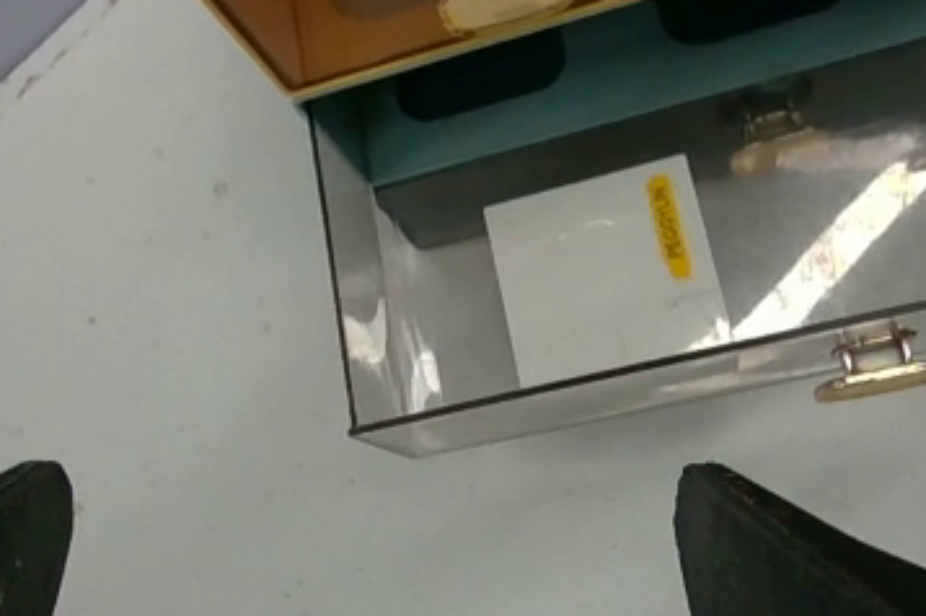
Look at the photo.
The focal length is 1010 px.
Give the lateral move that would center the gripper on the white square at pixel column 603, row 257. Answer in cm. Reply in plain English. I need to move sideways to line up with the white square at pixel column 603, row 257, and the move is 7.6 cm to the right.
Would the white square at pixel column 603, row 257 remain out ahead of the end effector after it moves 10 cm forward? Yes
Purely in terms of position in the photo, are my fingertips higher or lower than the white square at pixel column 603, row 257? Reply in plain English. The fingertips are lower in the photo.
